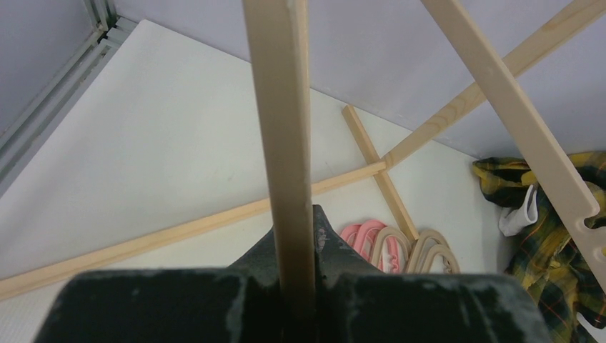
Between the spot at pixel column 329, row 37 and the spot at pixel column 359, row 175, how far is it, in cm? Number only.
23
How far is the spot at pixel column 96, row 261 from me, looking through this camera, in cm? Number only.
35
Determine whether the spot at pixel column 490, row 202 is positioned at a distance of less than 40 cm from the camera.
Nope.
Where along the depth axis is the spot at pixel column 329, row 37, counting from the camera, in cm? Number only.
49
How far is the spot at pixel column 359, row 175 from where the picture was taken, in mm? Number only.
500
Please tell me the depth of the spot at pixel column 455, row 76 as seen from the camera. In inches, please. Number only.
20
